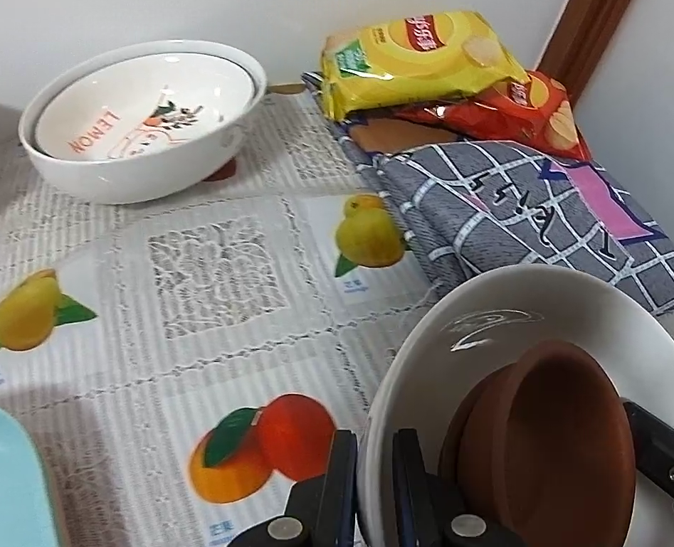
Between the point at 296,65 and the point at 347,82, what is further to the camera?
the point at 296,65

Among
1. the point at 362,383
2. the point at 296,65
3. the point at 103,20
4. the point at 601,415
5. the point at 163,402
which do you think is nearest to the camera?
the point at 601,415

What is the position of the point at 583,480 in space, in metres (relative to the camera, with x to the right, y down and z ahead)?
(0.077, 0.063, 0.110)

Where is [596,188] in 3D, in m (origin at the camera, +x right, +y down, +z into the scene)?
(0.237, -0.087, 0.352)

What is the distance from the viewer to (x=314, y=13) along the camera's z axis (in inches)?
15.66

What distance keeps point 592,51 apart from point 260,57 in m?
0.440

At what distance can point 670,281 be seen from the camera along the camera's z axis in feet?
0.991

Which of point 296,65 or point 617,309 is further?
point 296,65

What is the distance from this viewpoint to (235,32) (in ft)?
1.257

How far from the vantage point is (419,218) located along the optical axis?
0.297m

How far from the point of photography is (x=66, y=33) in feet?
0.991

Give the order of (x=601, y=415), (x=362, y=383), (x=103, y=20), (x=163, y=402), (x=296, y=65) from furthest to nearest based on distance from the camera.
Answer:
(x=296, y=65)
(x=103, y=20)
(x=362, y=383)
(x=163, y=402)
(x=601, y=415)

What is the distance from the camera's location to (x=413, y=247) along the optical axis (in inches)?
12.16

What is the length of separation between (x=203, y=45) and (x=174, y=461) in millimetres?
341

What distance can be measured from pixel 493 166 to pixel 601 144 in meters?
0.335

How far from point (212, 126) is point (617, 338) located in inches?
13.21

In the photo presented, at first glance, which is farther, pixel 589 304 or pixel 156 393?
pixel 156 393

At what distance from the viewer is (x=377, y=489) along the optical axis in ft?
0.261

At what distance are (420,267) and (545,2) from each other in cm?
45.1

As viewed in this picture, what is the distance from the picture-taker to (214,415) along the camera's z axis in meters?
0.220

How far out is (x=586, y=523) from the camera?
100 mm

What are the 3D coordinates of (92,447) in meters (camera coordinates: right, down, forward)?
(-0.134, 0.087, 0.195)

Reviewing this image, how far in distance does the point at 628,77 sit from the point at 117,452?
0.672 m
